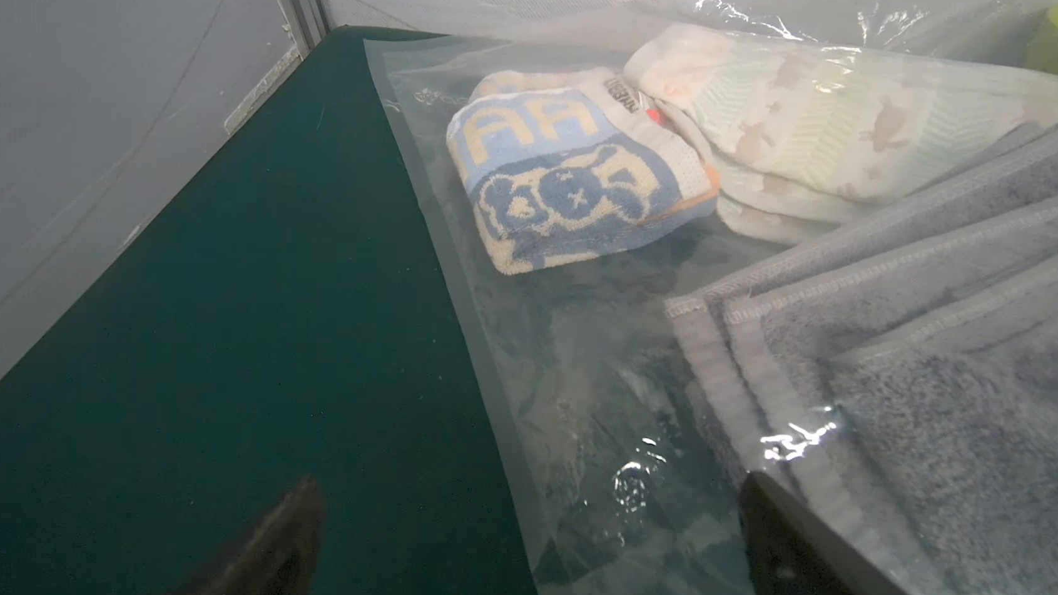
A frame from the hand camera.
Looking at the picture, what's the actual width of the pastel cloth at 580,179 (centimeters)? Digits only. 12.4
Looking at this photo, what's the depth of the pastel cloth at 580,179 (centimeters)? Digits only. 21.8
